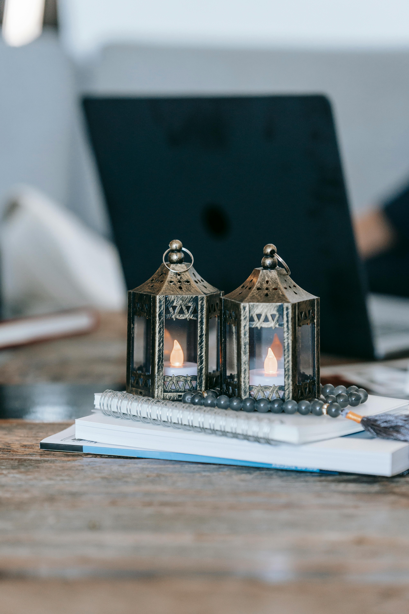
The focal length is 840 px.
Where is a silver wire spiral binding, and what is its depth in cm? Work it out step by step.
Location: (185, 417)
Edges: (99, 401), (281, 422)
Apparent size = √((281 - 99)² + (422 - 401)²) = 183 px
True size ≈ 14.1 cm
Distance from the camera = focal length × true size / apparent size = 840 × 14.1 / 183 = 64.7 cm
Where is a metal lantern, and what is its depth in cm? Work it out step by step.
Location: (173, 331)
Edges: (167, 397), (180, 242)
Apparent size = √((180 - 167)² + (397 - 242)²) = 156 px
True size ≈ 12.9 cm
Distance from the camera = focal length × true size / apparent size = 840 × 12.9 / 156 = 69.5 cm
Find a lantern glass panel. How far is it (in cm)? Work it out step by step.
Location: (266, 356)
Edges: (266, 327), (267, 385)
Apparent size = √((267 - 266)² + (385 - 327)²) = 58 px
True size ≈ 4.6 cm
Distance from the camera = focal length × true size / apparent size = 840 × 4.6 / 58 = 66.6 cm
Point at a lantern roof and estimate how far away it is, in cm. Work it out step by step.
Location: (270, 283)
Edges: (225, 295), (315, 296)
Apparent size = √((315 - 225)² + (296 - 295)²) = 90 px
True size ≈ 7.3 cm
Distance from the camera = focal length × true size / apparent size = 840 × 7.3 / 90 = 68.1 cm
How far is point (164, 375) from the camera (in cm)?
69.8
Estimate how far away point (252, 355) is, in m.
0.673
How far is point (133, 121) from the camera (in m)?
1.041
